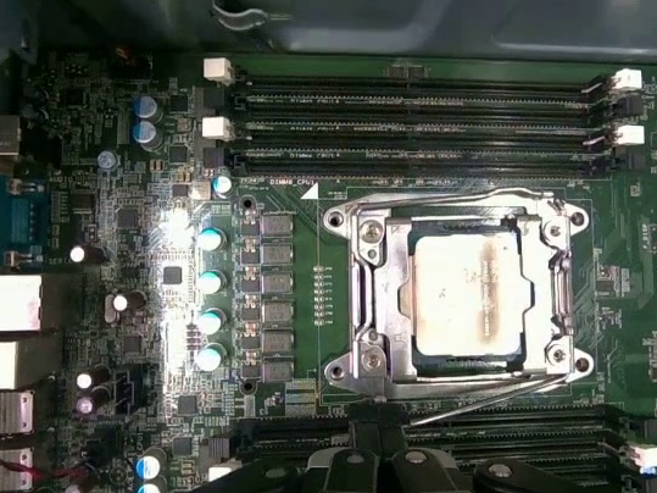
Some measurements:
I'd like the distance from the camera to the cpu located at (468, 294). No need to be exact. Tell me briefly. -> Roughly 18 cm.
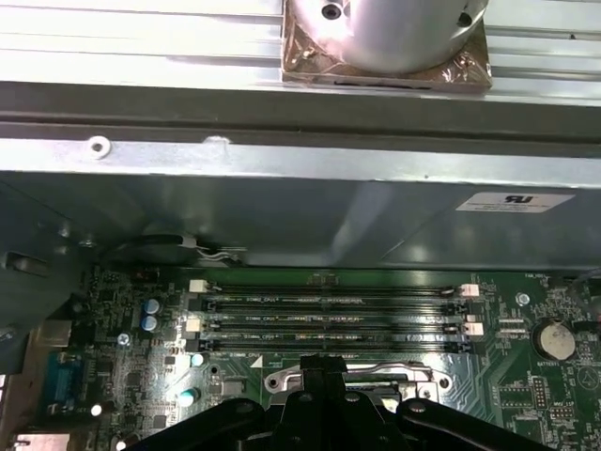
I'd like the distance from the camera to the surface at (471, 55). No need to be exact. Tell me briefly. -> Roughly 28 cm.
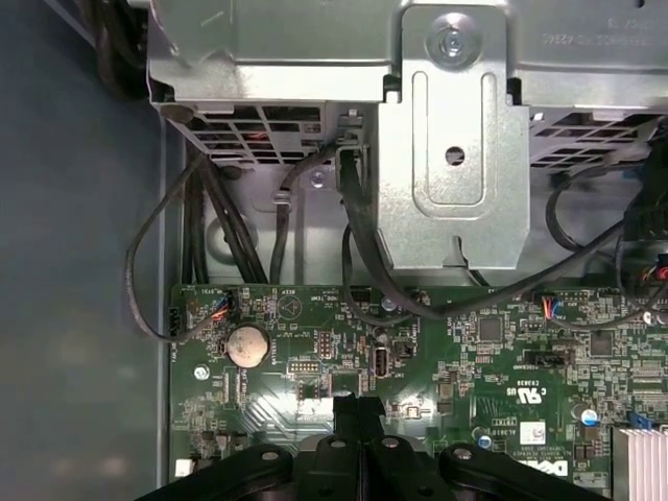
I'd like the distance from the camera to the silver drive bracket located at (454, 157). No need to be exact. Tell me briefly. -> Roughly 13 cm.
